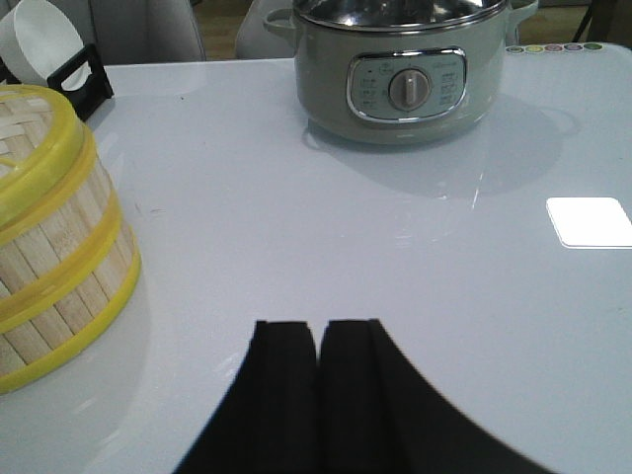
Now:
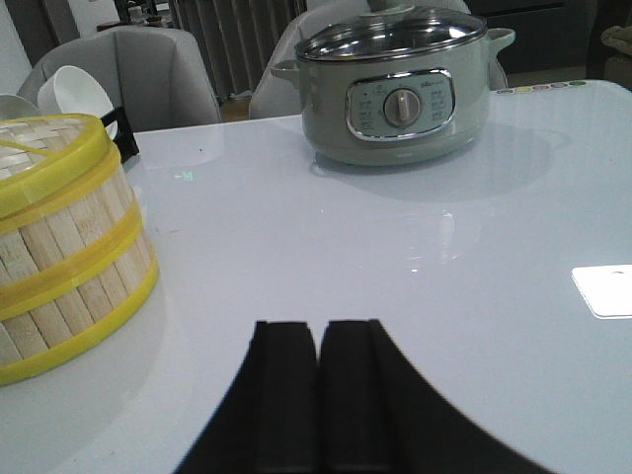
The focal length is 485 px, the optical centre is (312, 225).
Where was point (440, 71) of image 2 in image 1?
[454, 51]
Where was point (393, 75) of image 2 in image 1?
[402, 53]
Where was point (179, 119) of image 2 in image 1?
[157, 50]
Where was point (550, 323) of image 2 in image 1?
[545, 367]
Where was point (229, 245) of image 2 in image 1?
[216, 235]
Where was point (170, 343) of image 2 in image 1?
[155, 359]
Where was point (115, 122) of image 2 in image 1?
[85, 64]
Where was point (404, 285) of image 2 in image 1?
[399, 306]
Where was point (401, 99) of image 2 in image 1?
[409, 80]
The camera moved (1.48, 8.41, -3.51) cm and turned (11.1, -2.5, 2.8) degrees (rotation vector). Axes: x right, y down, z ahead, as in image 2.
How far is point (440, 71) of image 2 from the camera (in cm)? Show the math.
Same point in image 1: (454, 51)
Lens distortion: small
With the camera's turn undone = (454, 51) rotated by (-11.1, 2.5, -2.8) degrees = (463, 143)
Disparity in y = 143 - 71 = 72 px
Pixels from centre = 143 - 225 = -82 px
Depth = (focal length · move down - pixels from centre · move ahead) / disparity = (485 · 8.41 - (-82) · (-3.51)) / 72 = (4078.85 - 287.82) / 72 = 3791.03 / 72 = 52.7 cm
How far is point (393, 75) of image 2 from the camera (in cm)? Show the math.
Same point in image 1: (402, 53)
Lens distortion: small
With the camera's turn undone = (402, 53) rotated by (-11.1, 2.5, -2.8) degrees = (413, 148)
Disparity in y = 148 - 75 = 73 px
Pixels from centre = 148 - 225 = -77 px
Depth = (focal length · move down - pixels from centre · move ahead) / disparity = (485 · 8.41 - (-77) · (-3.51)) / 73 = (4078.85 - 270.27) / 73 = 3808.58 / 73 = 52.2 cm
